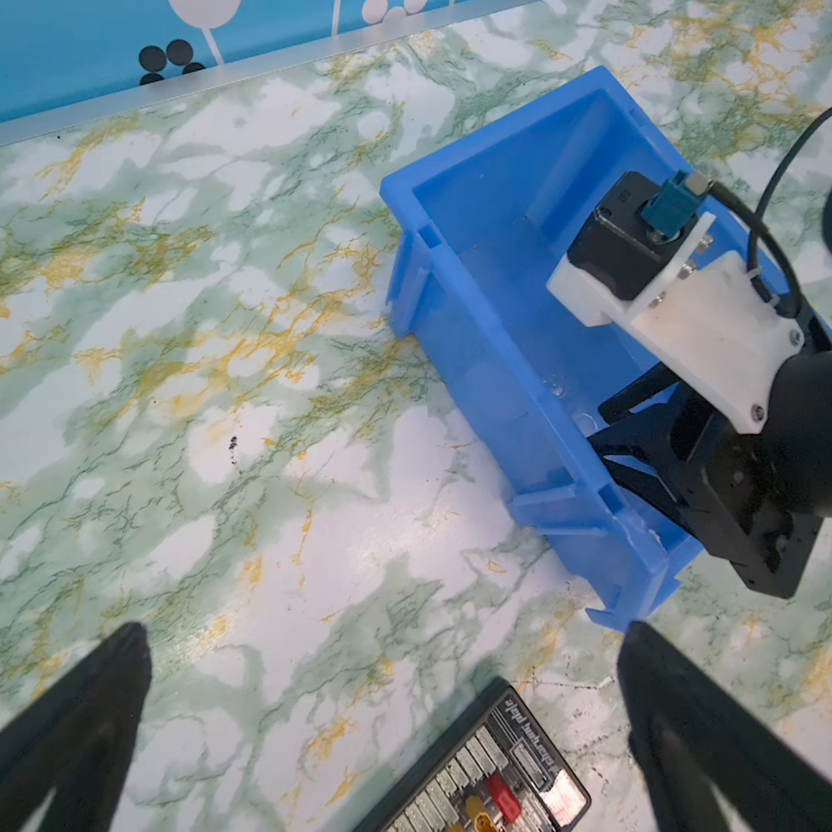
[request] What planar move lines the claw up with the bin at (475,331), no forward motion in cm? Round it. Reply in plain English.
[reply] The offset is 5 centimeters right and 1 centimeter up.
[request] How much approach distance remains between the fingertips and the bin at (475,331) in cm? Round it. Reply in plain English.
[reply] Something like 15 centimeters.
